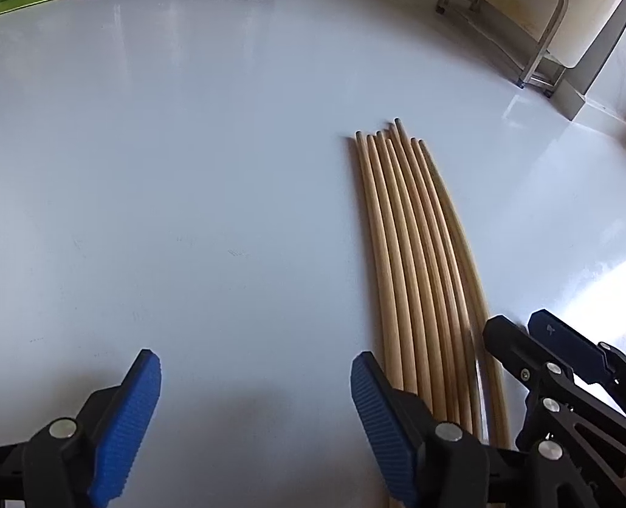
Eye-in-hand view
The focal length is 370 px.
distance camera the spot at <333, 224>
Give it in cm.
18.8 cm

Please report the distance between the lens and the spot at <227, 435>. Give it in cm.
12.3 cm

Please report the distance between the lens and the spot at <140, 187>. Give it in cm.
17.1 cm

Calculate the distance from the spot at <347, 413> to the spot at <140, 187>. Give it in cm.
14.4 cm

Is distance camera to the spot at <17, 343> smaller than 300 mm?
Yep

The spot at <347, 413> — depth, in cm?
13.9 cm

